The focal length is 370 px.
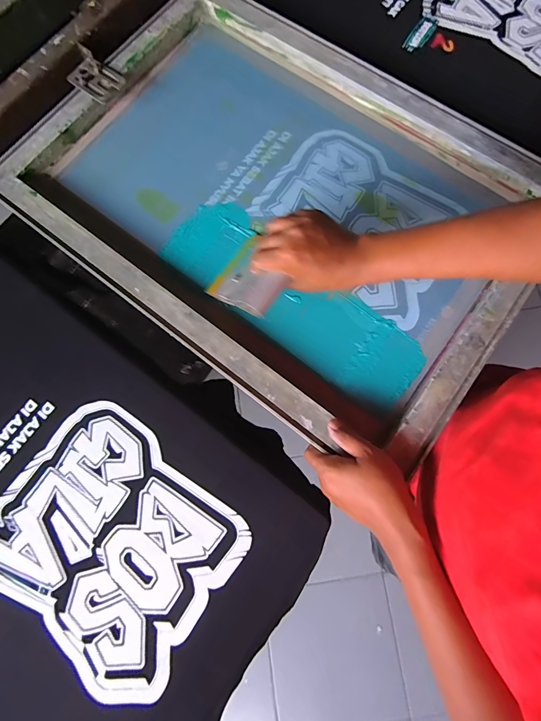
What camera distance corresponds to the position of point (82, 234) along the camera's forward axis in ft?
1.605

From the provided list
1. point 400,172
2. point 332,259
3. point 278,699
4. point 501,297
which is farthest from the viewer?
point 278,699

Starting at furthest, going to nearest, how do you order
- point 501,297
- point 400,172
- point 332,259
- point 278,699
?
point 278,699 > point 400,172 > point 501,297 > point 332,259

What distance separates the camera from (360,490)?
14.98 inches

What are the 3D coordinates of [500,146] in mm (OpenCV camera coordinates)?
(310, -289, 466)

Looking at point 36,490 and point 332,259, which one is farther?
point 36,490

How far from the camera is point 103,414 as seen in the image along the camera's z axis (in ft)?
1.540

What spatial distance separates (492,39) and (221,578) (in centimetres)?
84.3

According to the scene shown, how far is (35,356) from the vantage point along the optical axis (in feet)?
1.598

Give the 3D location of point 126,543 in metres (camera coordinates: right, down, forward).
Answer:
(-0.159, 0.202, 0.443)

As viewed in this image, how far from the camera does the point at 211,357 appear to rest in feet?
1.469

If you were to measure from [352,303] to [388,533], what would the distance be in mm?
262

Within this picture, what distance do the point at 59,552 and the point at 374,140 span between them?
0.659 m

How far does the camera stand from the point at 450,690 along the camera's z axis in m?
0.322

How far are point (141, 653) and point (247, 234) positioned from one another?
1.628 feet

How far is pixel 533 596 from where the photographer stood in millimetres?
247

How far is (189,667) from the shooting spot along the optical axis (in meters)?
0.425

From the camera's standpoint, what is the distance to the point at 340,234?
1.254 feet

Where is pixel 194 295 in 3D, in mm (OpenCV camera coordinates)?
(-94, -85, 475)

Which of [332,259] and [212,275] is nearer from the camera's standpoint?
[332,259]

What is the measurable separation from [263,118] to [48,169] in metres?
0.321

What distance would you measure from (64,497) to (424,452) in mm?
414

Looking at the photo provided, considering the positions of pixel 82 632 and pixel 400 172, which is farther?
pixel 400 172
